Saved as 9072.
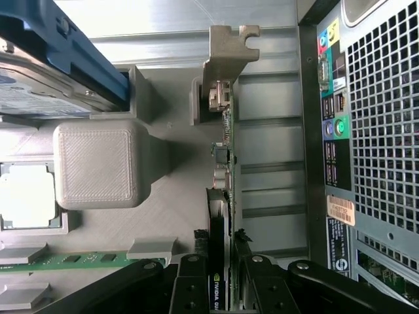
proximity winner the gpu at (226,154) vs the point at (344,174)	the gpu at (226,154)
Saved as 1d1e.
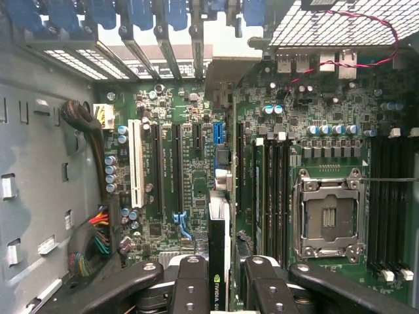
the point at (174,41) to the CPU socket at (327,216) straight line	8.9 inches
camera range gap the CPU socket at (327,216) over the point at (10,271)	5.0 inches
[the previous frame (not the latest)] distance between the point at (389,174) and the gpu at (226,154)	3.6 inches
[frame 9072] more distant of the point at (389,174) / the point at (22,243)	the point at (22,243)
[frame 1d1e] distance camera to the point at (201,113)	10.2 inches
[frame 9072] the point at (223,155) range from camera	5.9 inches
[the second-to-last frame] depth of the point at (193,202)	8.9 inches
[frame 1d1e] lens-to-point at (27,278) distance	6.1 inches
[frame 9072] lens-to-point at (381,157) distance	5.8 inches
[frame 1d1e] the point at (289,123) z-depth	10.3 inches
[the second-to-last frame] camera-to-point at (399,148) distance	5.4 inches
